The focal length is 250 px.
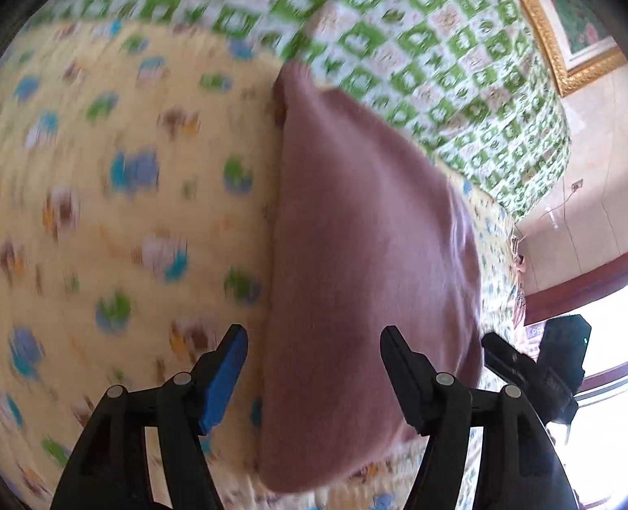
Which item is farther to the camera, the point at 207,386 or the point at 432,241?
the point at 432,241

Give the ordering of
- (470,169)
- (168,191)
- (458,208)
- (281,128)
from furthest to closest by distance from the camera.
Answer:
(470,169) > (458,208) > (281,128) > (168,191)

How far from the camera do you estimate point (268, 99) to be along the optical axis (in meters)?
0.18

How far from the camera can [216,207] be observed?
151 millimetres

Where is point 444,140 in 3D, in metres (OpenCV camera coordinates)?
(0.204, -0.182, 0.329)

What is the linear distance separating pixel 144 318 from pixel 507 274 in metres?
0.70

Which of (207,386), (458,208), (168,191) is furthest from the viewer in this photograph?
(458,208)

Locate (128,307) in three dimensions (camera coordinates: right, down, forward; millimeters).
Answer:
(-102, 28, 109)

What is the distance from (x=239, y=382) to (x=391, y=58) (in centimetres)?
33.8

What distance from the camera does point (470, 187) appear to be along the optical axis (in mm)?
420

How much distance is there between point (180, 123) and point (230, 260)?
10.5cm

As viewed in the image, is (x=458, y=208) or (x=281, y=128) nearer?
(x=281, y=128)

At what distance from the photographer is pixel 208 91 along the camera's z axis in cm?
15.3

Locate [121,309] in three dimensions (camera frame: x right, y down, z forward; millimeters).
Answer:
(-105, 29, 106)

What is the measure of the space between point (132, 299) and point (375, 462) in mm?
241

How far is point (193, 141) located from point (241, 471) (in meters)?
0.22

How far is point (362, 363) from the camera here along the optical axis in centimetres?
12.4

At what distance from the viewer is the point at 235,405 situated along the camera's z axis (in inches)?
5.16

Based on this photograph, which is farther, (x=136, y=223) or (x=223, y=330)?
(x=223, y=330)

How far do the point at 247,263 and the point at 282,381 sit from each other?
3.05 inches

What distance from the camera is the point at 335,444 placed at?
0.352 feet

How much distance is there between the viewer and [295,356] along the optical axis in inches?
4.96

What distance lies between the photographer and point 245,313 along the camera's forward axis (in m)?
0.15
